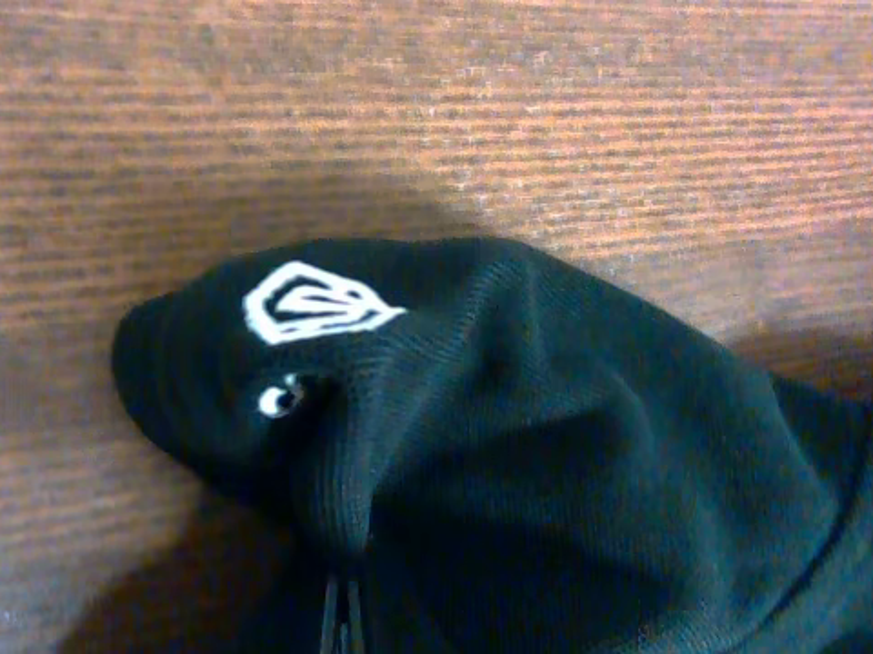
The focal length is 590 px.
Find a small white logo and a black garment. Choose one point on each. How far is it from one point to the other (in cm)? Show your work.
Small white logo: pixel (304, 306), depth ≈ 8.3 cm
Black garment: pixel (575, 489), depth ≈ 10.1 cm
Offset across the image ≈ 5.5 cm
Depth offset = 10.1 − 8.3 = 1.8 cm
Distance = √(offset across the image² + depth offset²) = √(5.5² + 1.8²) = 5.8 cm
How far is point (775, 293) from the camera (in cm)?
12.9
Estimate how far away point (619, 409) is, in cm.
10.4
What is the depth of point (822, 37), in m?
0.13
